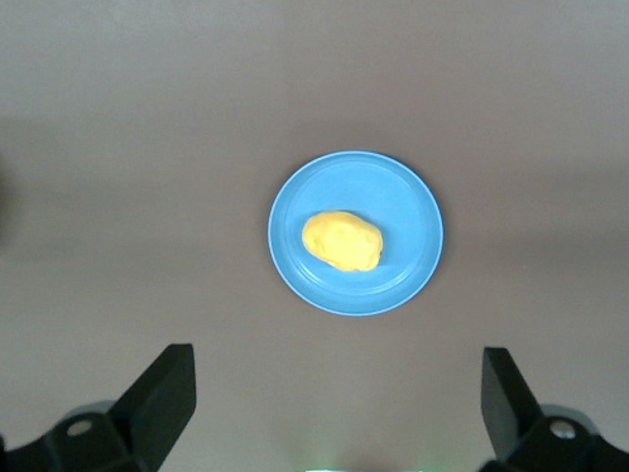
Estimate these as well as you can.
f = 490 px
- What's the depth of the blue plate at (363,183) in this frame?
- 553 mm
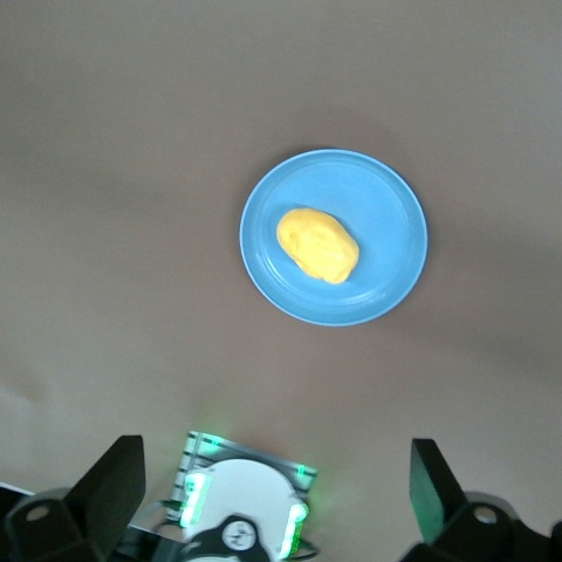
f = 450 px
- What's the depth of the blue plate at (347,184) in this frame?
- 462 mm
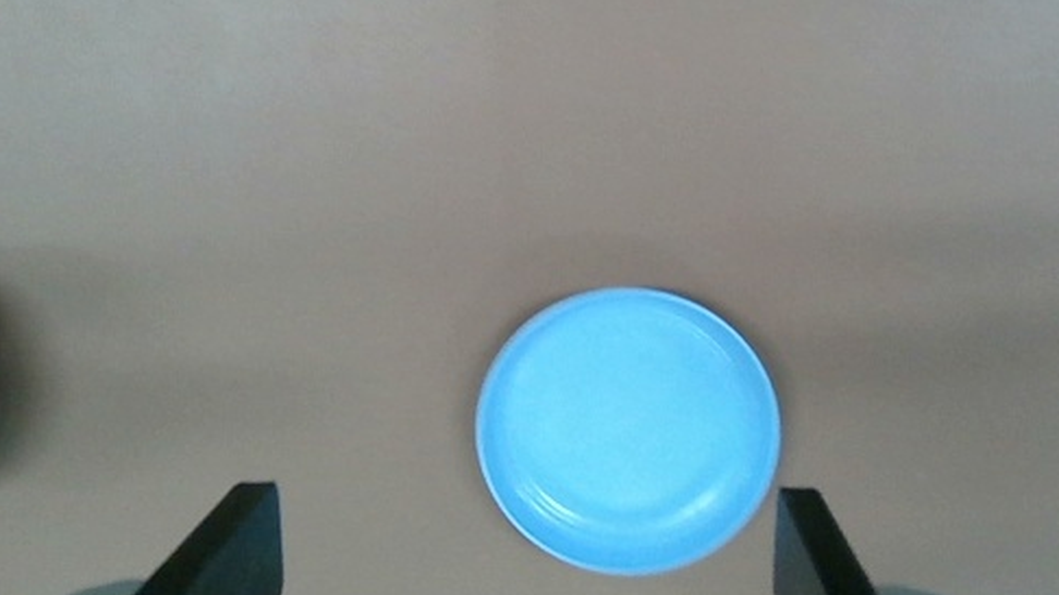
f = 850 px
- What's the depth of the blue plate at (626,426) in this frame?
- 563 mm
